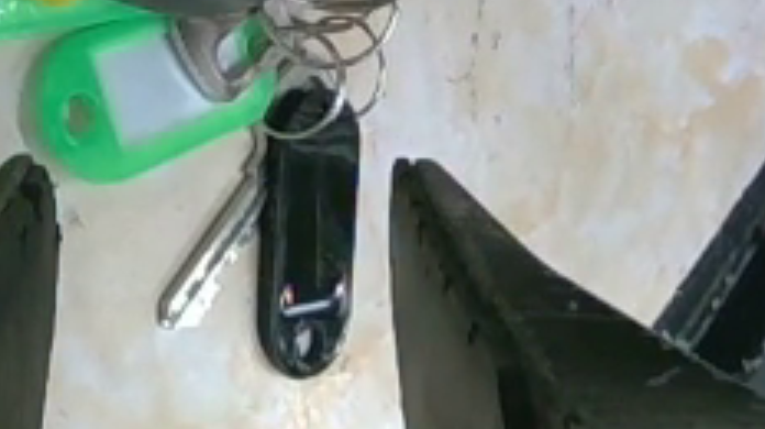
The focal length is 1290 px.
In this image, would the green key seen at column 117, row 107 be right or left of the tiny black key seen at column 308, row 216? Left
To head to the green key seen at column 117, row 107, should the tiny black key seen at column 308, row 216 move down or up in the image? Up
